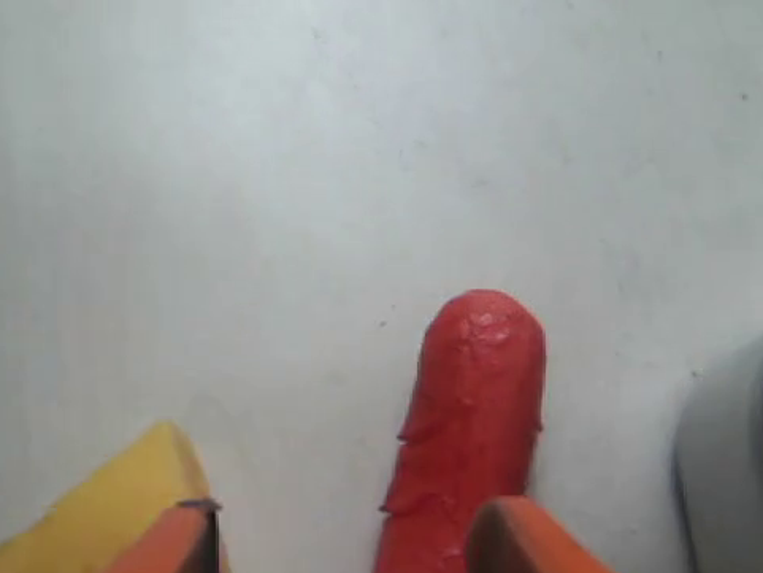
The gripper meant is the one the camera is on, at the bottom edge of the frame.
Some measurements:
the red ribbed sausage at (465, 478) L/R of the jaws	right
the yellow cheese at (91, 556) L/R of the jaws	left
the yellow cheese at (91, 556) z-depth (inches)	5.7
approach-axis distance from the gripper tips to the red ribbed sausage at (465, 478) (inches)	1.4
